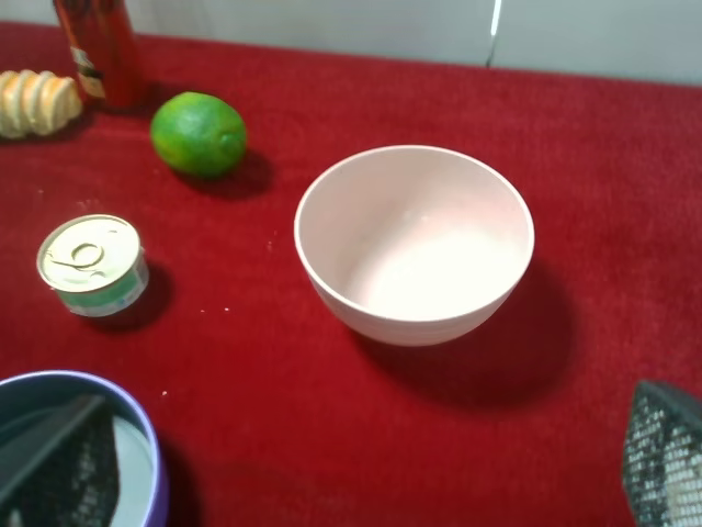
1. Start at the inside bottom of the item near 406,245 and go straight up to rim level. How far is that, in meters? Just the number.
0.07
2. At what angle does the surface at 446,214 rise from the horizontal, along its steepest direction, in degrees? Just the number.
62
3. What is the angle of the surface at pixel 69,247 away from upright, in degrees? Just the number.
87
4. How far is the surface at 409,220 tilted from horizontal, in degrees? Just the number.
49
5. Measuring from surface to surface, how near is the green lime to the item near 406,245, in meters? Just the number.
0.10
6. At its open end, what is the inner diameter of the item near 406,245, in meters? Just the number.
0.14
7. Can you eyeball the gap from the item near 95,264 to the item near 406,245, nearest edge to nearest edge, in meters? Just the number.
0.11
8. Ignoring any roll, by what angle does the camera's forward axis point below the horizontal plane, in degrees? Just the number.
50
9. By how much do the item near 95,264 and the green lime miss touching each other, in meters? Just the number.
0.07
